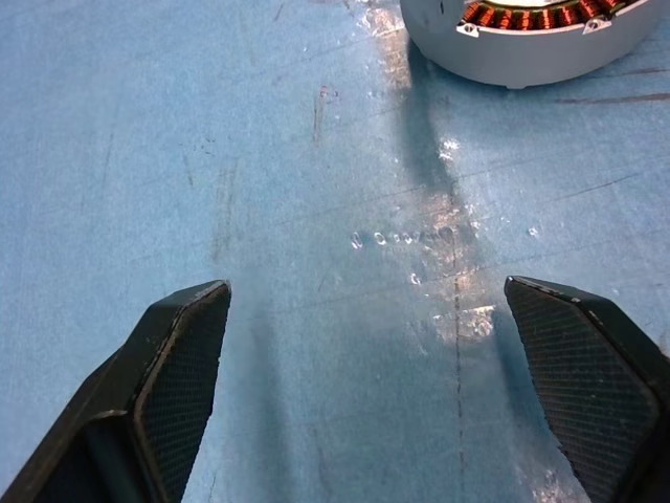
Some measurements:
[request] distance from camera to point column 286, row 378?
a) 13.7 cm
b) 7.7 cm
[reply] a) 13.7 cm
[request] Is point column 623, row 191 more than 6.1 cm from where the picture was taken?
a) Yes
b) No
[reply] a) Yes
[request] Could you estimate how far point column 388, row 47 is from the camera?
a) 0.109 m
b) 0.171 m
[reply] b) 0.171 m
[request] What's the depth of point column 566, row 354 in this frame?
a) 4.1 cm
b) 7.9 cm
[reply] b) 7.9 cm
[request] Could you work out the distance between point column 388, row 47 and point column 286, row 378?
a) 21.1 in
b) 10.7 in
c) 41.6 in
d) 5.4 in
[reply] d) 5.4 in
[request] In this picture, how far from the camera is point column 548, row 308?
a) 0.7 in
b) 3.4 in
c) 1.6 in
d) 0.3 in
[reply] b) 3.4 in
